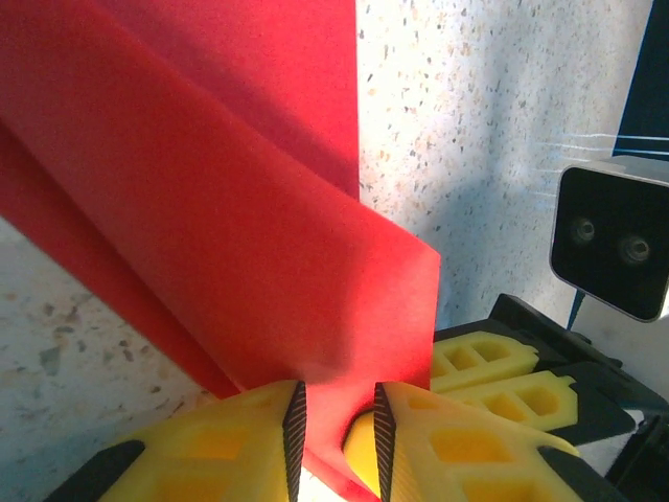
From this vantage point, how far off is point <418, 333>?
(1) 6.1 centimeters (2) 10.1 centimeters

(2) 10.1 centimeters

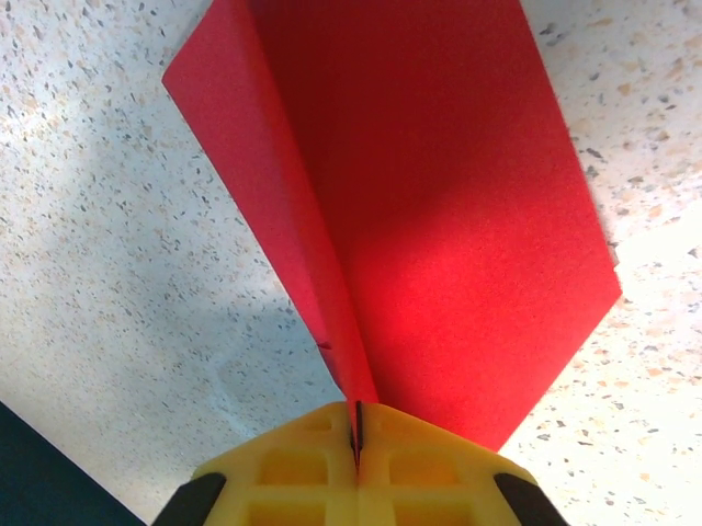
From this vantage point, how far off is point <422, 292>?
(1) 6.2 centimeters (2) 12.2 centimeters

(2) 12.2 centimeters

